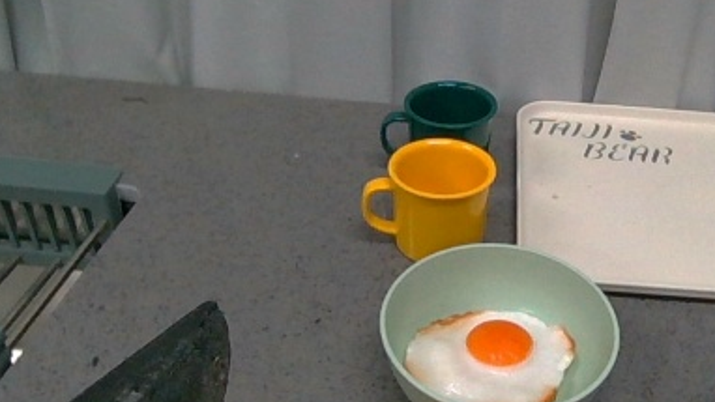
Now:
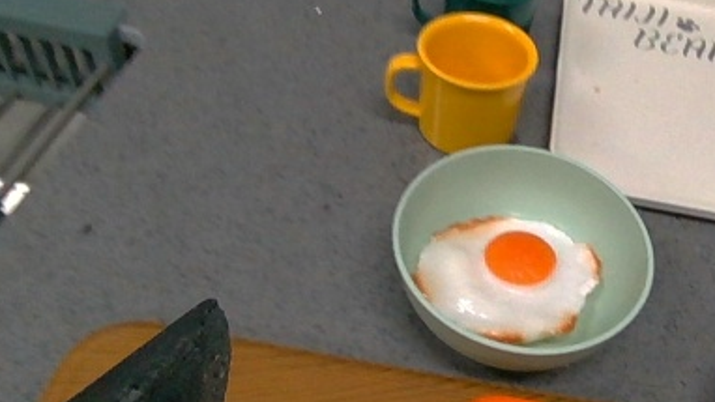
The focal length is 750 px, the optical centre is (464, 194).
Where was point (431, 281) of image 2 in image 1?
[420, 369]
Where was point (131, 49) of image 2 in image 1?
[128, 204]
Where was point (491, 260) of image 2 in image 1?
[473, 348]
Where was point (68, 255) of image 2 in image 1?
[78, 386]
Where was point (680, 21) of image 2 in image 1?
[623, 133]
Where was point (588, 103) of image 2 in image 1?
[548, 209]
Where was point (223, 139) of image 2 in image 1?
[218, 271]
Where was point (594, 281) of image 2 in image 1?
[569, 357]
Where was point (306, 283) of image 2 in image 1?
[303, 389]
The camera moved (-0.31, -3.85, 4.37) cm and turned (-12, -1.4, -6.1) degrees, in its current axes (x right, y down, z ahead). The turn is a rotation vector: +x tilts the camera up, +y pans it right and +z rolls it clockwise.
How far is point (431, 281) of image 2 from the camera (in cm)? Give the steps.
Match in image 1: (420, 369)
Lens distortion: small
Corrected for the turn = (420, 369) rotated by (12, 1.4, 6.1) degrees = (430, 205)
Disparity in y = 205 - 281 = -76 px
Pixels from centre = 205 - 194 = 11 px
Depth = (focal length · move down - pixels from centre · move ahead) / disparity = (750 · (-3.85) - 11 · 4.37) / (-76) = (-2887.5 - 48.07) / (-76) = -2935.57 / (-76) = 38.6 cm
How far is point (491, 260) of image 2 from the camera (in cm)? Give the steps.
Match in image 1: (473, 348)
Lens distortion: small
Corrected for the turn = (473, 348) rotated by (12, 1.4, 6.1) degrees = (483, 190)
Disparity in y = 190 - 260 = -70 px
Pixels from centre = 190 - 194 = -4 px
Depth = (focal length · move down - pixels from centre · move ahead) / disparity = (750 · (-3.85) - (-4) · 4.37) / (-70) = (-2887.5 - (-17.48)) / (-70) = -2870.02 / (-70) = 41.0 cm
